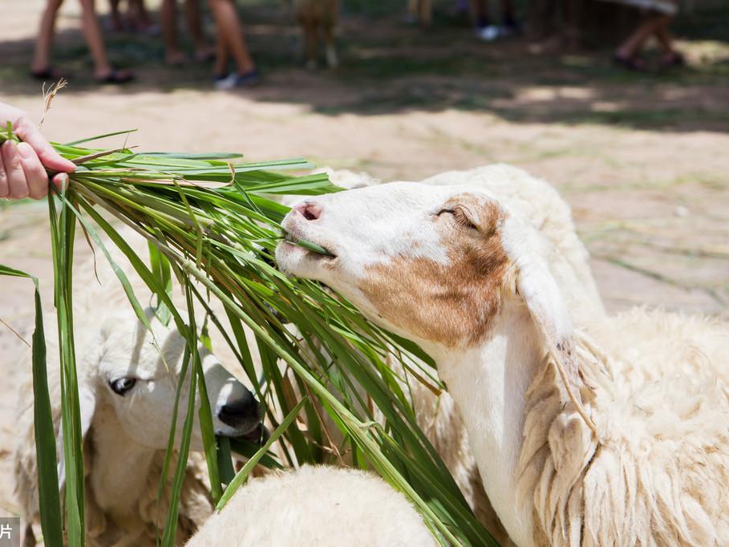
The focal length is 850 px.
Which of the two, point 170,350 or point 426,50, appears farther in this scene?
point 426,50

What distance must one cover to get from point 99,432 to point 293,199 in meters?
1.00

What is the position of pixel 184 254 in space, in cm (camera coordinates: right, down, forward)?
(-47, -5, 222)

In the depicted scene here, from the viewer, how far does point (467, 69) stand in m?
10.6

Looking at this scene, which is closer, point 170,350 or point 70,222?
point 70,222

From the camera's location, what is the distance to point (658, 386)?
2.12 m

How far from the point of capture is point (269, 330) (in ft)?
7.28

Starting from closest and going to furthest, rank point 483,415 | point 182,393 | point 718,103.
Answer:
1. point 483,415
2. point 182,393
3. point 718,103

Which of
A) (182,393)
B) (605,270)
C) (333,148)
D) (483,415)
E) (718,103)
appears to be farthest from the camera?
(718,103)

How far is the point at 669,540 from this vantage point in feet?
6.27

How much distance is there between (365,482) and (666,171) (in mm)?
5118

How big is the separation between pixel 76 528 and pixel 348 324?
88cm

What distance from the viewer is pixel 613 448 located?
1.99 meters

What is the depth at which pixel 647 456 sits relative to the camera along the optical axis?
198 centimetres

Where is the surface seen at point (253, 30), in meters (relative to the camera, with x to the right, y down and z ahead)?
(-1.83, -3.98, 13.86)

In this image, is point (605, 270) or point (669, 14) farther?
point (669, 14)

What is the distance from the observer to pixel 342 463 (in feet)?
7.28

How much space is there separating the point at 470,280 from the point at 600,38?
35.4ft

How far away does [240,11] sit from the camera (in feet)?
52.6

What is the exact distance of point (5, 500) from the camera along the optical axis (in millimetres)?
3077

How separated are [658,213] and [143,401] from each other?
4.06 meters

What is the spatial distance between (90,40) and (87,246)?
4.81 meters

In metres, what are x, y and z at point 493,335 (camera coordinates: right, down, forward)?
(0.30, 0.15, 2.00)
